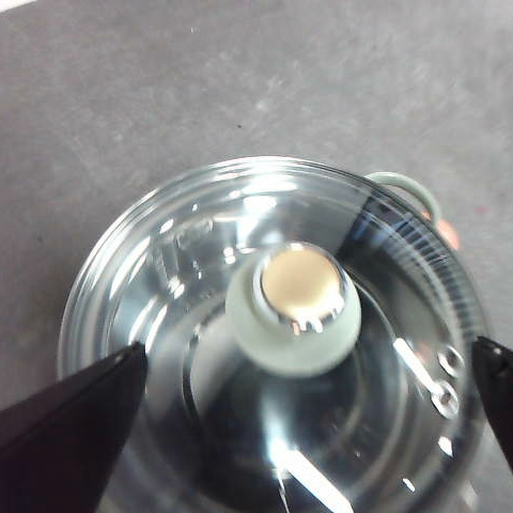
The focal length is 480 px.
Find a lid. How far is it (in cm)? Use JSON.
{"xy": [306, 315], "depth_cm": 22.8}
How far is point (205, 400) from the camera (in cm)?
35.6
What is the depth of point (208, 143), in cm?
51.0
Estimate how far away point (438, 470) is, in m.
0.264
